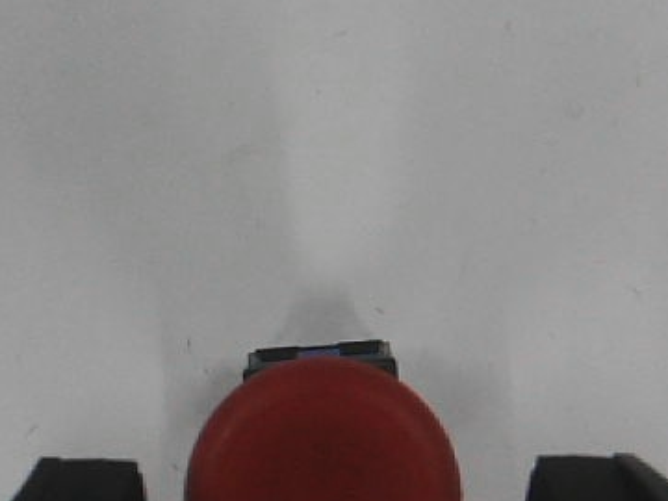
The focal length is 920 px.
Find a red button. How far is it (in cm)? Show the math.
Pixel: (321, 475)
Endpoints: (186, 499), (459, 499)
Apparent size = 459 - 186 = 273 px
Actual size ≈ 3.8 cm
Distance from the camera = focal length * actual size / apparent size = 920 * 3.8 / 273 = 12.8 cm
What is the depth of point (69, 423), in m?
0.20
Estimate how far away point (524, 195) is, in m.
0.21
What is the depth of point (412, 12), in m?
0.21
